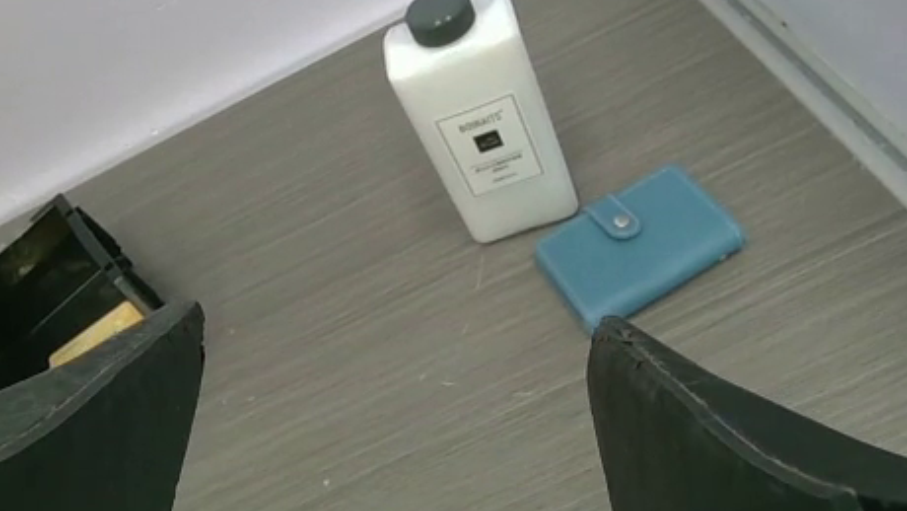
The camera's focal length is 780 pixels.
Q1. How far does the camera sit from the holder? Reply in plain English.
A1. The camera is 45.8 cm from the holder.

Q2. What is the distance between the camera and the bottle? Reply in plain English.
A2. The camera is 43.2 cm from the bottle.

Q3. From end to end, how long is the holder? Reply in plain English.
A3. Approximately 10.7 cm.

